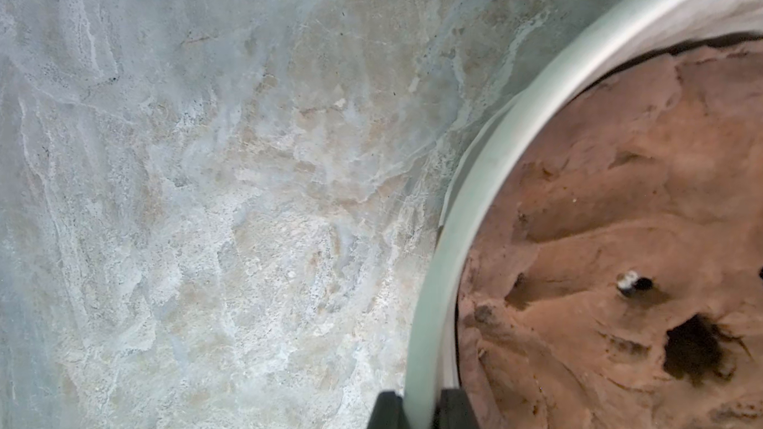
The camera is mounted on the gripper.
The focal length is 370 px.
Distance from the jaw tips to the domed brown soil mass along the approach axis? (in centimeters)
3.4
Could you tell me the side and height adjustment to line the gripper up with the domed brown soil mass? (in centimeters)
9.2 to the right and 4.6 up
